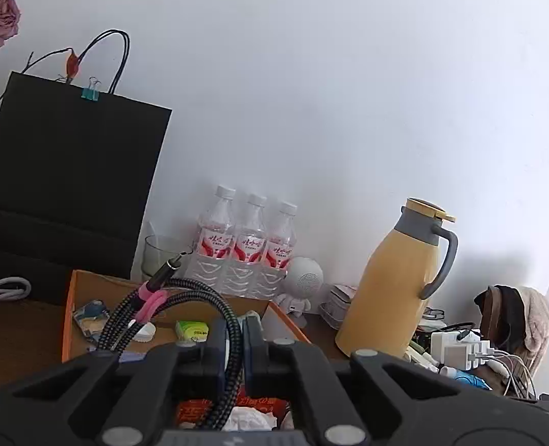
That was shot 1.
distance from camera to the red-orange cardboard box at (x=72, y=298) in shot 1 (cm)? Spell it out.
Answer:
forty-two centimetres
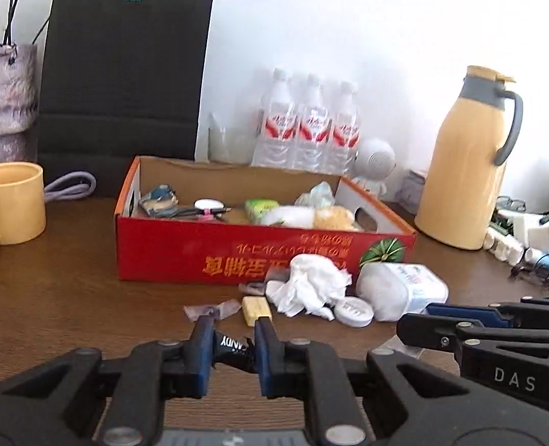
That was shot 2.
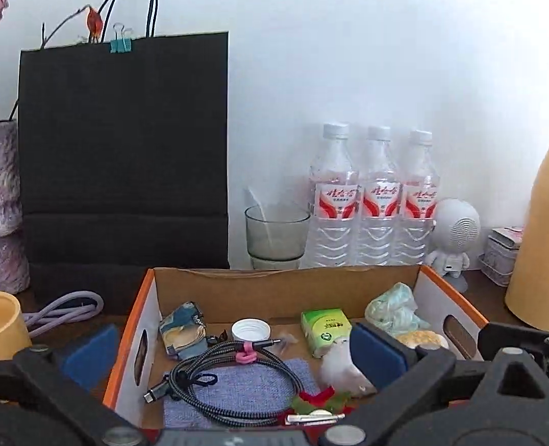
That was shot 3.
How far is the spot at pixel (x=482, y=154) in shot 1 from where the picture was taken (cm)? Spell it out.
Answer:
ninety-four centimetres
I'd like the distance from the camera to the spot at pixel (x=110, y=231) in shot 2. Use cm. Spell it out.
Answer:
forty-five centimetres
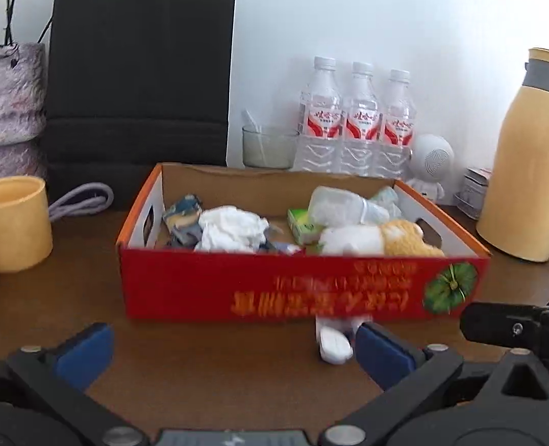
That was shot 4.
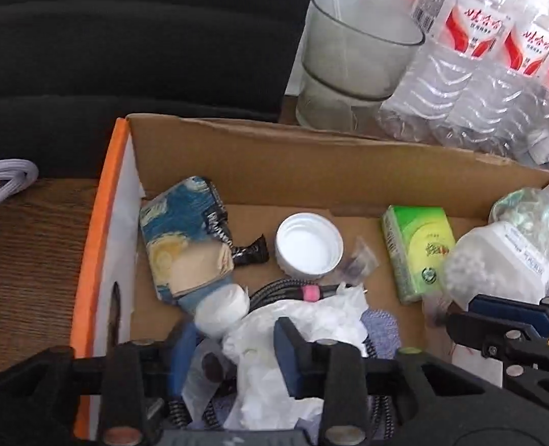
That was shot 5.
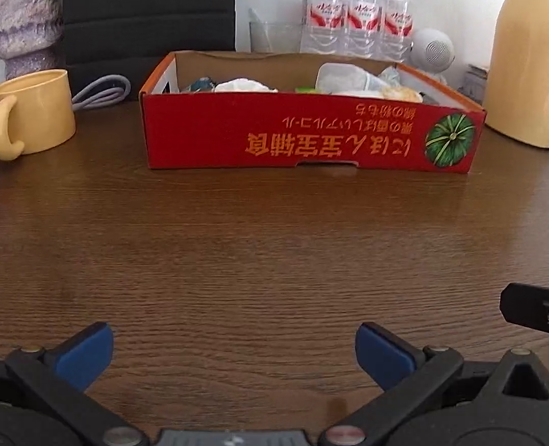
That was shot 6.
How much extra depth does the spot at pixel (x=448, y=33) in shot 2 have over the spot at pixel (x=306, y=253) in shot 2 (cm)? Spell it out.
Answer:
thirty-one centimetres
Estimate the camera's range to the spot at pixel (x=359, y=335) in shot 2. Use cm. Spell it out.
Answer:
thirty-five centimetres
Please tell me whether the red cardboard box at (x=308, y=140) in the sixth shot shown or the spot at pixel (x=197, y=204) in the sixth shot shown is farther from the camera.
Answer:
the red cardboard box at (x=308, y=140) in the sixth shot shown
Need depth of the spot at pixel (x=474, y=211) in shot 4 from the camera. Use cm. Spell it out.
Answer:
sixty-three centimetres
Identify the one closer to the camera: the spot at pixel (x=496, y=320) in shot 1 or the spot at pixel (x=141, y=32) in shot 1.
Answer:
the spot at pixel (x=141, y=32) in shot 1
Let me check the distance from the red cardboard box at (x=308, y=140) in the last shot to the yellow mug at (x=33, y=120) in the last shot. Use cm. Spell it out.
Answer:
twenty-nine centimetres
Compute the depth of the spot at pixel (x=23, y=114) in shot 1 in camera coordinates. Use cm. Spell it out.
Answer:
forty-three centimetres
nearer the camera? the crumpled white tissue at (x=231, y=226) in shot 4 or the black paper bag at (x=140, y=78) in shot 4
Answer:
the crumpled white tissue
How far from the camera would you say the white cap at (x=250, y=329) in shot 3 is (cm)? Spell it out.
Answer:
forty centimetres
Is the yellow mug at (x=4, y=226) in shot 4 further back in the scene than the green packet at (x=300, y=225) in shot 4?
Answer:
no
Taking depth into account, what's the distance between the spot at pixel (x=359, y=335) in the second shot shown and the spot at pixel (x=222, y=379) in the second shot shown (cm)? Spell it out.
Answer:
fifteen centimetres
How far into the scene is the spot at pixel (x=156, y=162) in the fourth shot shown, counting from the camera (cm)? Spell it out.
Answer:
forty-nine centimetres
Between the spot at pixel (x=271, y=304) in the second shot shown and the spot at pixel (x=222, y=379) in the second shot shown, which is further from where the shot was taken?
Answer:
the spot at pixel (x=271, y=304) in the second shot shown
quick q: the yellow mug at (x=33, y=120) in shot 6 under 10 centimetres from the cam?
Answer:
no
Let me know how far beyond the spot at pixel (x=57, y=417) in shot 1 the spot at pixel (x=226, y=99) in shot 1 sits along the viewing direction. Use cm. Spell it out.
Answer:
fifty-nine centimetres
